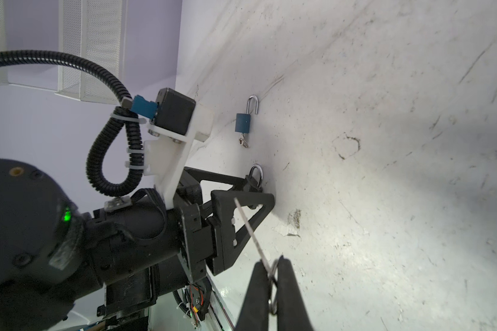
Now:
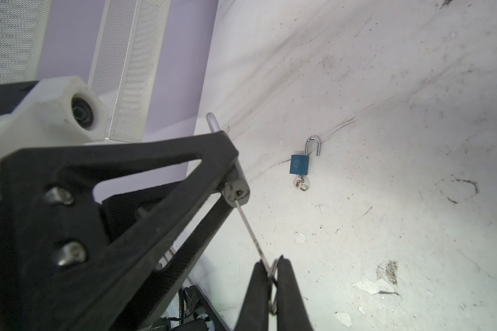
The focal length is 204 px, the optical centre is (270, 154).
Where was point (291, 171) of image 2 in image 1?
[236, 129]
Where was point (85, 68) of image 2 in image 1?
[54, 28]
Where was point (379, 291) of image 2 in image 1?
[288, 234]
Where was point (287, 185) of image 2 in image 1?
[236, 142]
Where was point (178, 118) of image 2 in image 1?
[158, 76]
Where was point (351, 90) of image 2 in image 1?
[283, 44]
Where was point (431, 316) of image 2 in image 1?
[317, 253]
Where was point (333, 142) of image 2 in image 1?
[268, 101]
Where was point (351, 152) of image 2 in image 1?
[279, 111]
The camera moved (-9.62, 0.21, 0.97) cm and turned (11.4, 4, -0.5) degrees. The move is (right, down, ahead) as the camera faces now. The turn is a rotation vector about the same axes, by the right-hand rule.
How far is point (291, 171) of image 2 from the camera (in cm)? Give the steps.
Same point in image 1: (236, 129)
Lens distortion: small
Corrected for the turn = (236, 129) rotated by (-11.4, -4, 0.5) degrees = (221, 169)
Disparity in x = 221 − 291 = -70 px
Pixels from centre = 221 − 270 = -49 px
Depth = (focal length × move right − pixels from centre × move ahead) / disparity = (204 × (-9.62) − (-49) × 0.97) / (-70) = (-1962.48 − (-47.53)) / (-70) = -1914.95 / (-70) = 27.4 cm
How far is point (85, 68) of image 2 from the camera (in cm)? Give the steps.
Same point in image 1: (54, 28)
Lens distortion: small, but non-square pixels can throw off triangulation
Depth ≈ 43.2 cm
